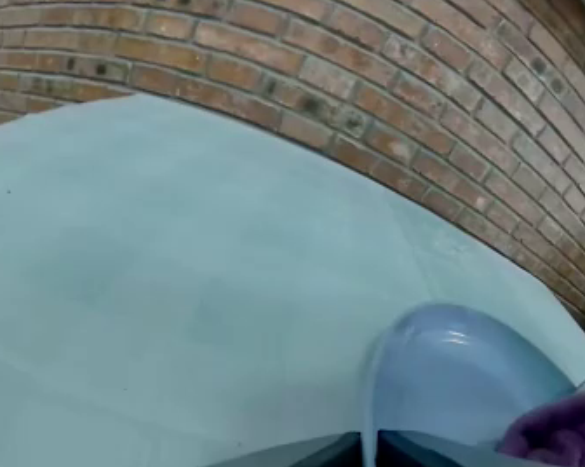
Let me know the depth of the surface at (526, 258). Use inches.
Looks like 23.1 in.
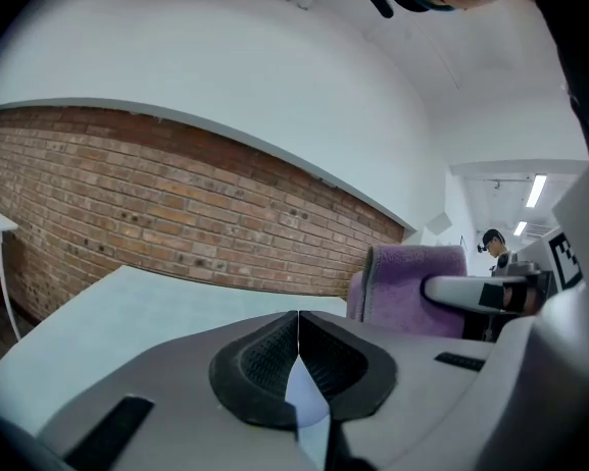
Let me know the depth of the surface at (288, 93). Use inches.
Looks like 21.9 in.
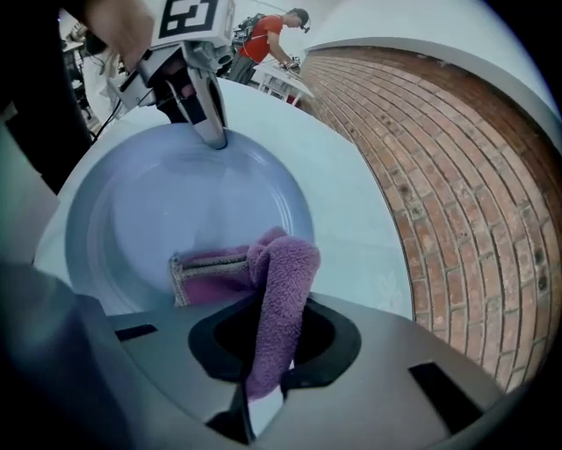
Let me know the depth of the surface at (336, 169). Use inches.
Looks like 12.9 in.
